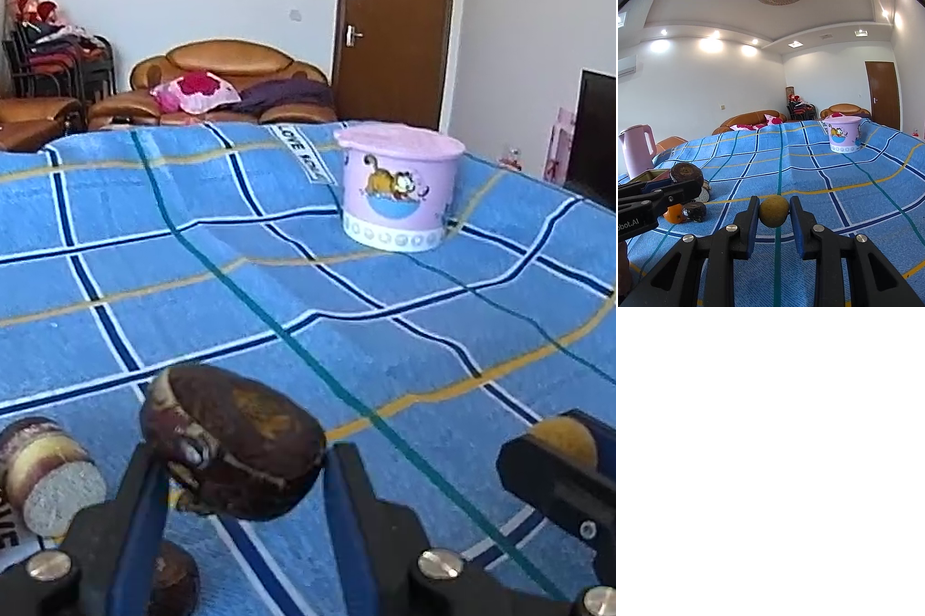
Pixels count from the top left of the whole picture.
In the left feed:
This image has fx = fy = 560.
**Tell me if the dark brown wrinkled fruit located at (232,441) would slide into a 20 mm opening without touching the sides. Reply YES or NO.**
NO

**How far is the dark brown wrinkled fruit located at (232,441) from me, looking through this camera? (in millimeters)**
roughly 102 mm

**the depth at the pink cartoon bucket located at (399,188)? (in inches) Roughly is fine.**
roughly 16 in

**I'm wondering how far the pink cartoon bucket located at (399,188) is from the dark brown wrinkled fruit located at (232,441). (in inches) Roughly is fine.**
roughly 13 in

